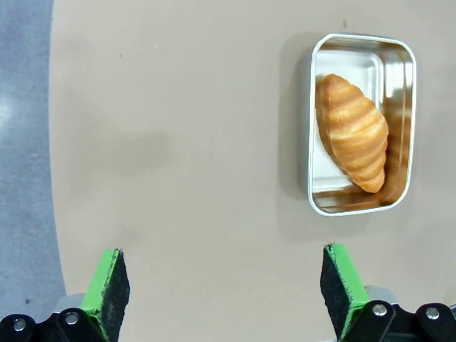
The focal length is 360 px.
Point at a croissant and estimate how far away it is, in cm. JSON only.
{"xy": [352, 127], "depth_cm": 36.4}
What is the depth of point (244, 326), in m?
0.44
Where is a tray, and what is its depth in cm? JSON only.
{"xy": [379, 64], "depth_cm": 40.3}
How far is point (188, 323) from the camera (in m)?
0.42
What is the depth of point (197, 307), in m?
0.42
